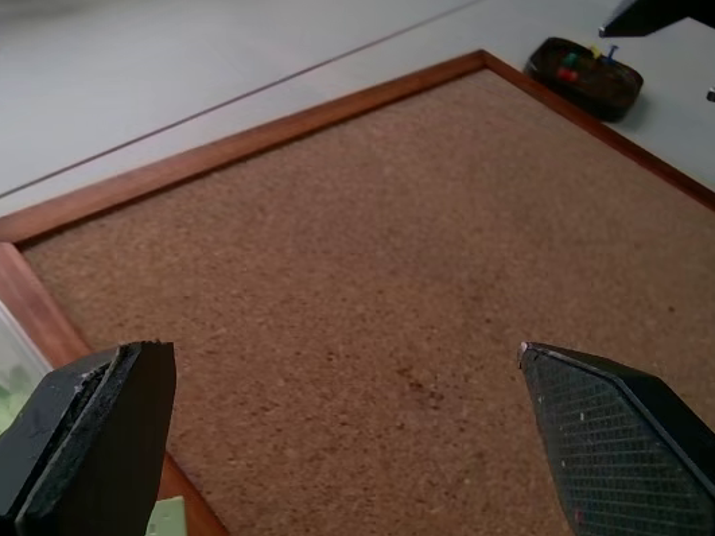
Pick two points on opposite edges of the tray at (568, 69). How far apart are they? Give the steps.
Physical size ≈ 8.6 cm
Opposite edges: (533, 51), (634, 102)
Size in pixels = √((634 - 533)² + (102 - 51)²) = 113 px
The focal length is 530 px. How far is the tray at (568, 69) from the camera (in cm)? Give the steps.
Distance from the camera = focal length · physical size / size in pixels = 530 · 8.6 / 113 = 40.3 cm
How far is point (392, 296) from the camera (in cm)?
24.9
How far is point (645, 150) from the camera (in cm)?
37.6
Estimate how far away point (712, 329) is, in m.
0.274
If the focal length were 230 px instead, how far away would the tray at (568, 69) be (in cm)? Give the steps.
Distance from the camera = focal length · physical size / size in pixels = 230 · 8.6 / 113 = 17.5 cm
